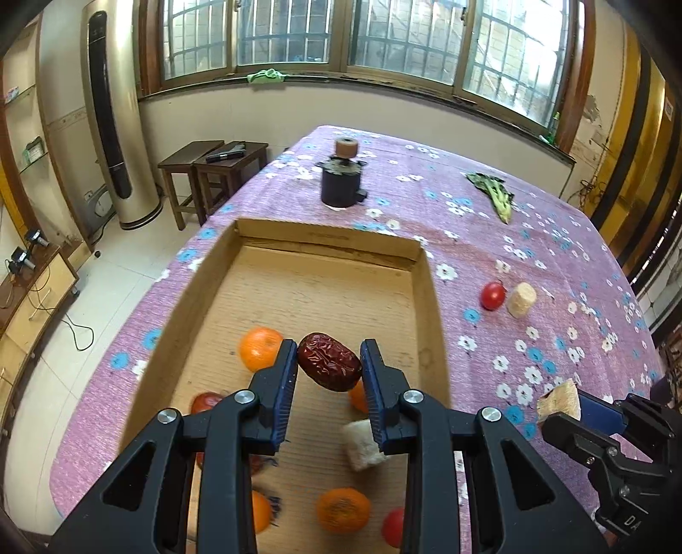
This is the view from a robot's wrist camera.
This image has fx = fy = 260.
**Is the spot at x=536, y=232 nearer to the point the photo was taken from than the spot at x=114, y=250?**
yes

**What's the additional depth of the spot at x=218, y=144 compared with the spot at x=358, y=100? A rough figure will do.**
22 centimeters

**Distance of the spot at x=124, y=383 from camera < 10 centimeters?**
no

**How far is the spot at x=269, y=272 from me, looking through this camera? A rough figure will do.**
26 centimeters

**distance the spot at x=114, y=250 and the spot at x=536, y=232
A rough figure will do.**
207 centimeters

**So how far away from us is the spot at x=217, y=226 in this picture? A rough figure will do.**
31 centimeters

